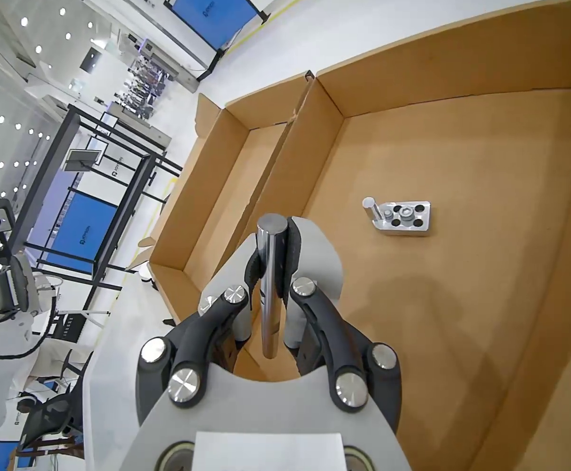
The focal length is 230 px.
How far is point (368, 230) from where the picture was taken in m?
0.209

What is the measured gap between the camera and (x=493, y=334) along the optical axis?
5.17 inches

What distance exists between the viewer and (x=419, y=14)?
1027 millimetres

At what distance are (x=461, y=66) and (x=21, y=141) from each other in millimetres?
5800

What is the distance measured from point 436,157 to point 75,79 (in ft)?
17.815

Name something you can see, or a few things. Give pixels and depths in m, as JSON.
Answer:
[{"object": "slim metal rod", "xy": [269, 295], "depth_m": 0.118}, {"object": "small metal bracket", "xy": [403, 218], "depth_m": 0.176}]

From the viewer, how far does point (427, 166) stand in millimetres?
192

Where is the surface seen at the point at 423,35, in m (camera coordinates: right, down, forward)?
(0.100, -0.146, 0.159)

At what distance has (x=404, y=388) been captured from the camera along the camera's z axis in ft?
0.493

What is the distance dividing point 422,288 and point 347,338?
0.122 meters

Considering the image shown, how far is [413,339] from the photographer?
15.8 cm

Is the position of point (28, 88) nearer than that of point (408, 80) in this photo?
No

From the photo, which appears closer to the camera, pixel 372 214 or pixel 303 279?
pixel 303 279

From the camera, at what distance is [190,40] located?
3472mm

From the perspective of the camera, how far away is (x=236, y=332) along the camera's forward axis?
8.3 cm

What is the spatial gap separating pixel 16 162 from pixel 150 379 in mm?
5777

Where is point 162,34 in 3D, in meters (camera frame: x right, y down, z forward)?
(-2.028, -3.287, 3.401)

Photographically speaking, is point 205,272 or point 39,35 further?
point 39,35
